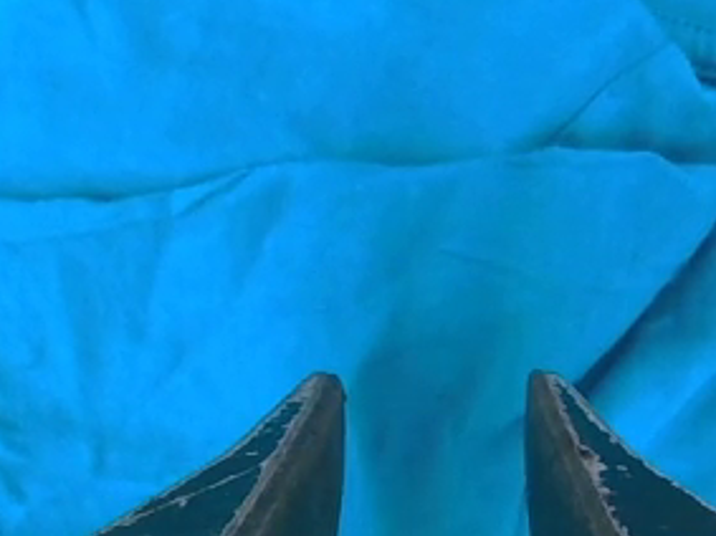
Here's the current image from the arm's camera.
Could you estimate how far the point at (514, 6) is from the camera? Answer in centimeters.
18.2 cm or so.

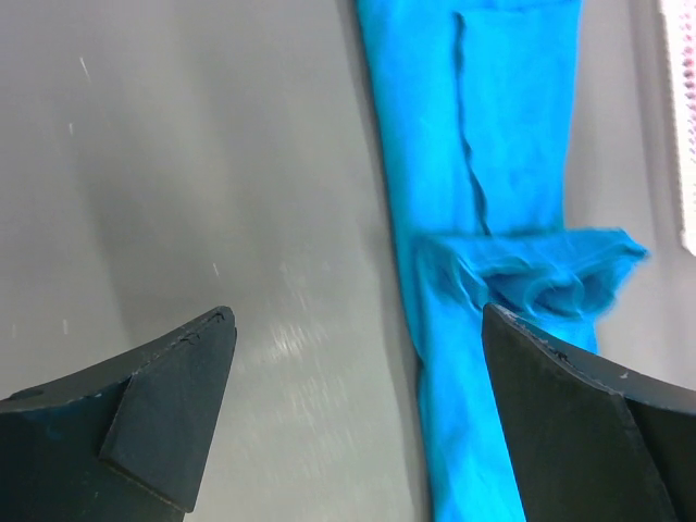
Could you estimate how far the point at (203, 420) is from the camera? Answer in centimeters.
11.9 cm or so.

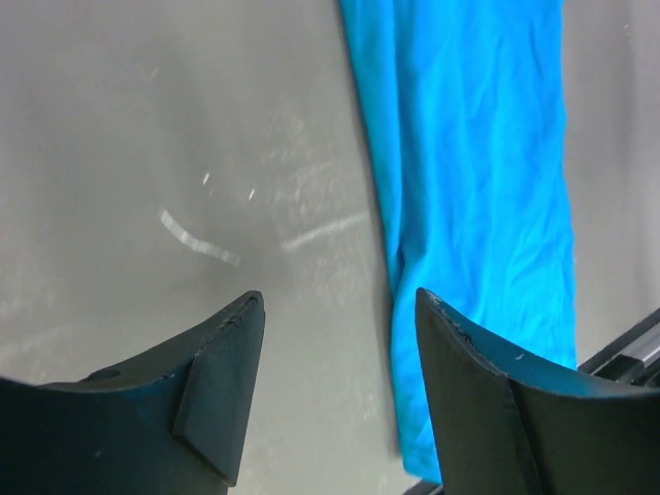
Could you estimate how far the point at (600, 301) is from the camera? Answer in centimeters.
32.3 cm or so.

